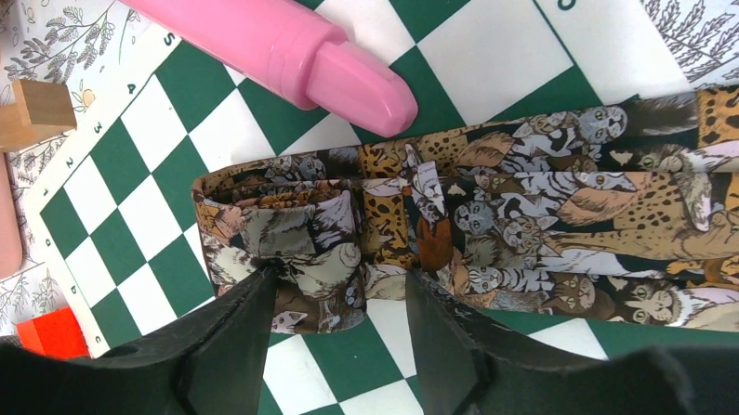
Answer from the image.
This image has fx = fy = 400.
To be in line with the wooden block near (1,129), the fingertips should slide 8.4 inches left.
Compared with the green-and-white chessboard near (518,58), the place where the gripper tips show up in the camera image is lower.
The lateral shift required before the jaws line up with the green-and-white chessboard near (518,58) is 2.3 inches right.
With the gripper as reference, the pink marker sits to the left.
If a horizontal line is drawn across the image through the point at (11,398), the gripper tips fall above it.
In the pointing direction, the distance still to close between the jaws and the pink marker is 2.1 inches.
